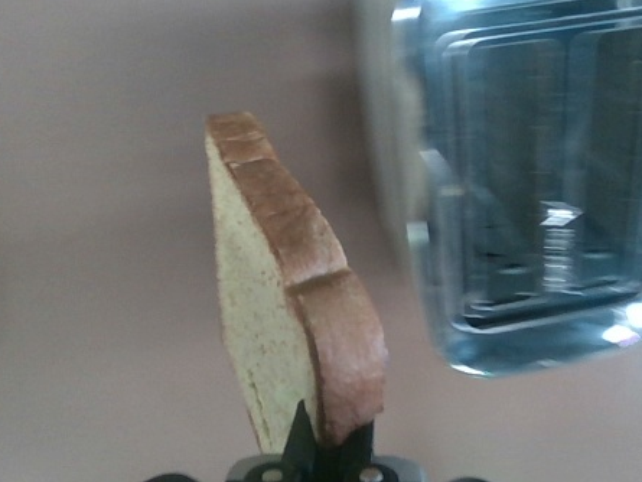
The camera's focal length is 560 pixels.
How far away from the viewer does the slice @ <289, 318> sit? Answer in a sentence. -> The camera sees the slice @ <289, 318> at a depth of 0.146 meters.
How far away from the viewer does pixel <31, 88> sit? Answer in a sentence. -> The camera sees pixel <31, 88> at a depth of 0.414 meters.
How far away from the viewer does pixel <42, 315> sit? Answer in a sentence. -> The camera sees pixel <42, 315> at a depth of 0.501 meters.
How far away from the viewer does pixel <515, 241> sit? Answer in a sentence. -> The camera sees pixel <515, 241> at a depth of 0.288 meters.
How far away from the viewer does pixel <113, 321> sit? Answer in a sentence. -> The camera sees pixel <113, 321> at a depth of 0.507 meters.
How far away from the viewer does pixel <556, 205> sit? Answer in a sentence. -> The camera sees pixel <556, 205> at a depth of 0.274 meters.
